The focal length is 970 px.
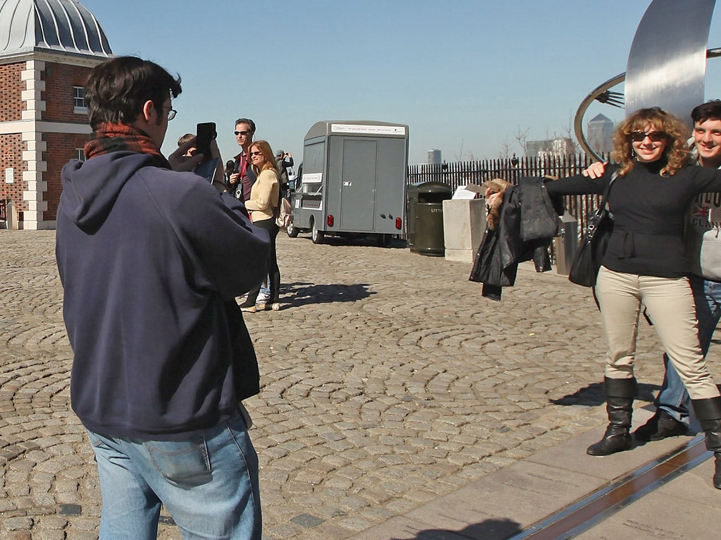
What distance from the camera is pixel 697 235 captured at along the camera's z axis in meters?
4.96

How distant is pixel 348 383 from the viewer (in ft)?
23.0

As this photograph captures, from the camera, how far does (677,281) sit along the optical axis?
4.73 metres

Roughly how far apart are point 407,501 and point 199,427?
96.6 inches

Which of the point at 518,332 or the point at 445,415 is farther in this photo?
the point at 518,332

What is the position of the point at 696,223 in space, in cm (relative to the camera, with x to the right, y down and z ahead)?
(171, -23, 497)

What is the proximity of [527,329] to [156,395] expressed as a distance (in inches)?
300

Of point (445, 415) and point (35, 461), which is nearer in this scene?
point (35, 461)

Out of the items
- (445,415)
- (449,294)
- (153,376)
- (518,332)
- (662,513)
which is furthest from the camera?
(449,294)

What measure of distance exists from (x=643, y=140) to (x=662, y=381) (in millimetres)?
2817

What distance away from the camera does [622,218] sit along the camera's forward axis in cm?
482

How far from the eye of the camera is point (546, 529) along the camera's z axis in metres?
4.06

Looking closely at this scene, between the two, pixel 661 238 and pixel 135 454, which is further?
pixel 661 238

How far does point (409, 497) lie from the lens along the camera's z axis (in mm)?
4564

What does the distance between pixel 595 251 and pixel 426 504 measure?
5.24 feet

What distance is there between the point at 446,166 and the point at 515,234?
55.5ft

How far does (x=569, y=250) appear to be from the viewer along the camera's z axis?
7.85 m

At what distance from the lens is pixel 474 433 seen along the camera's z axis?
18.6 feet

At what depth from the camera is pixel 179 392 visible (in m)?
2.24

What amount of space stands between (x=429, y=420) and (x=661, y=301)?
1799mm

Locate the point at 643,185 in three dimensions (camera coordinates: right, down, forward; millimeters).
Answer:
(1383, -412, 4773)

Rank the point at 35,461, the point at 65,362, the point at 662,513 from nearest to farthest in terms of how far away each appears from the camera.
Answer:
1. the point at 662,513
2. the point at 35,461
3. the point at 65,362

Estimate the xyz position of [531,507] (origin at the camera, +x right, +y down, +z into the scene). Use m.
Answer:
(0.77, 1.08, 4.36)
